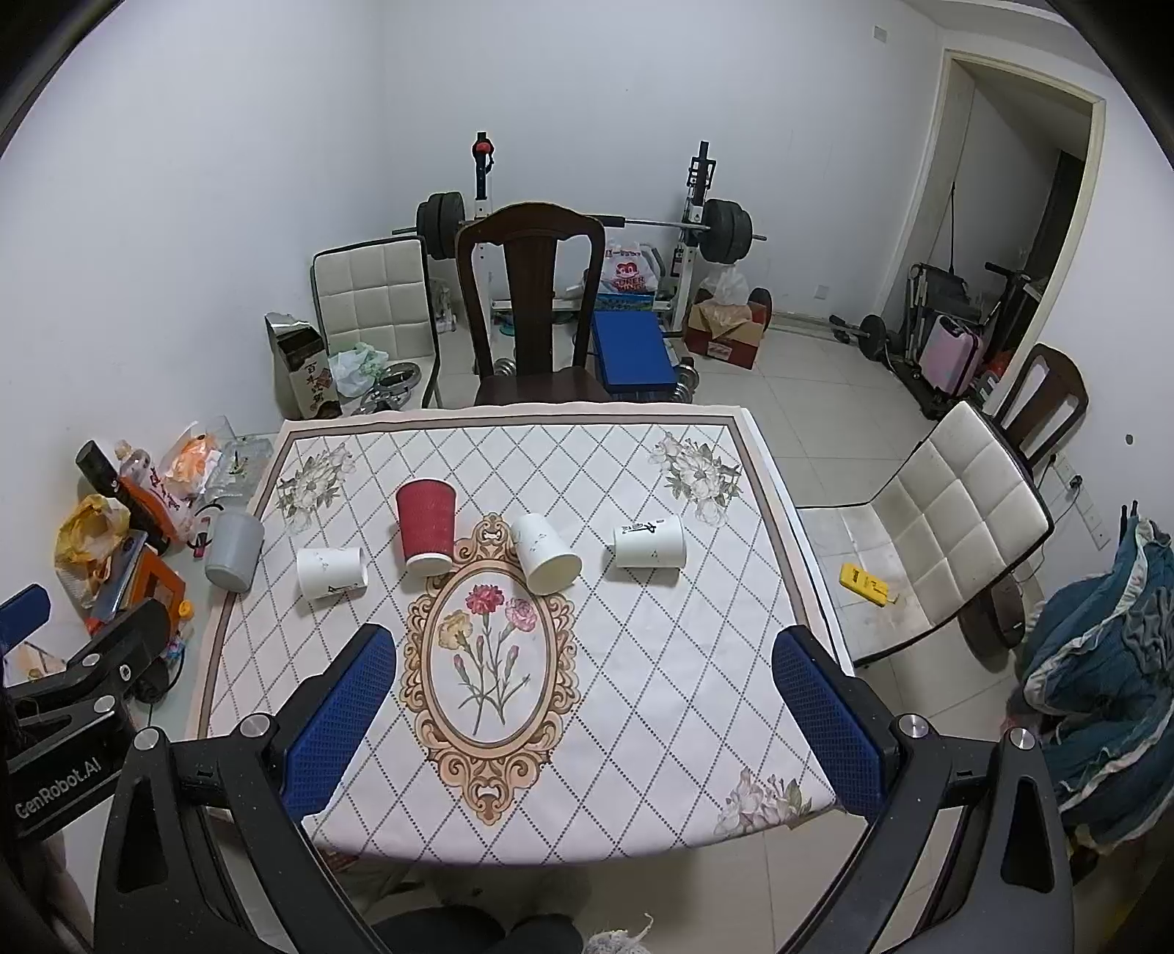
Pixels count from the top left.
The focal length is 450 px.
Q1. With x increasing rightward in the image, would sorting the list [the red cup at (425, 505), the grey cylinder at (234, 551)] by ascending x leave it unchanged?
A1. no

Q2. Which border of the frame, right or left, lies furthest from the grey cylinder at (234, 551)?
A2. right

